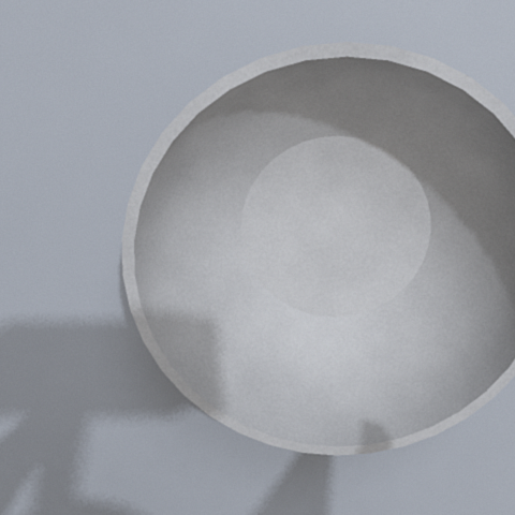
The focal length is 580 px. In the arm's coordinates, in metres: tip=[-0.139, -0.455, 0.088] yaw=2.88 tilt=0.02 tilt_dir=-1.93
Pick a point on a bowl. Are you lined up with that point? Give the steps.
Bowl: at (342, 248)
Where the gripper would land: (297, 264)
Offset right in the image: about 0.014 m
Offset up in the image: about 0.006 m
Image right, in the arm's axes = (cos(yaw), sin(yaw)) = (cos(2.88), sin(2.88)) = (-0.966, 0.259)
Image up, in the arm's axes = (-sin(yaw), cos(yaw)) = (-0.259, -0.966)
Move = offset right * image right + offset up * image up = 0.014 * (-0.966, 0.259) + 0.006 * (-0.259, -0.966) = (-0.015, -0.002) m
New position = tip + move = (-0.139, -0.455) + (-0.015, -0.002) = (-0.154, -0.457) m
Length of the move = sqrt((-0.015)^2 + (-0.002)^2) = 0.015 m
Lined up (within 0.02 m)? 0.015 < 0.02, so yes
